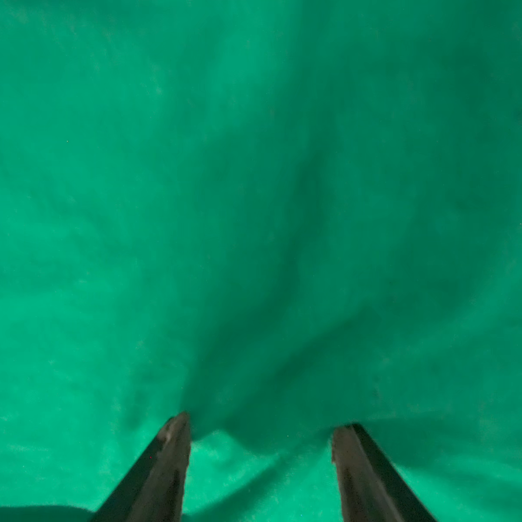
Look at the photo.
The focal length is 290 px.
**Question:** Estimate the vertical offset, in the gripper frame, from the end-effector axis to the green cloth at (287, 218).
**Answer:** up 2.6 inches

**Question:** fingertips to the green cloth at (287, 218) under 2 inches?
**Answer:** no

